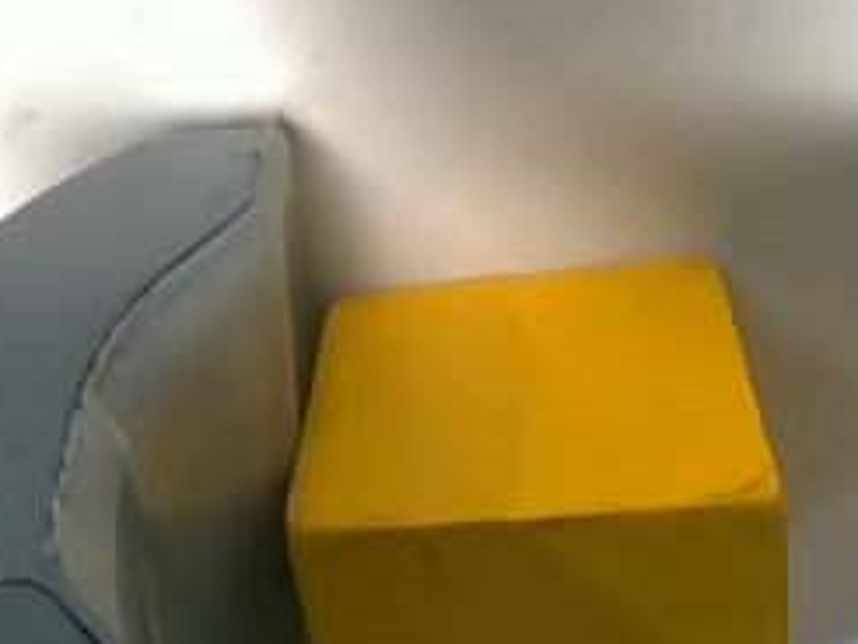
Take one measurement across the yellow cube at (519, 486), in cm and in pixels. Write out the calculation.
Actual span ≈ 3.9 cm
Edge pixels: (293, 510), (771, 461)
Span in pixels = √((771 - 293)² + (510 - 461)²) = 481 px
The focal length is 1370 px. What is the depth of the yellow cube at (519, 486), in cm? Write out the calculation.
Depth = focal length × actual span / span in pixels = 1370 × 3.9 / 481 = 11.1 cm
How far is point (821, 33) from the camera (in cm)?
12.7
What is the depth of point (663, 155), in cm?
13.5
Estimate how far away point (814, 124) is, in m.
0.131
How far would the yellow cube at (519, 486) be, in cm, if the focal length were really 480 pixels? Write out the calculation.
Depth = focal length × actual span / span in pixels = 480 × 3.9 / 481 = 3.9 cm
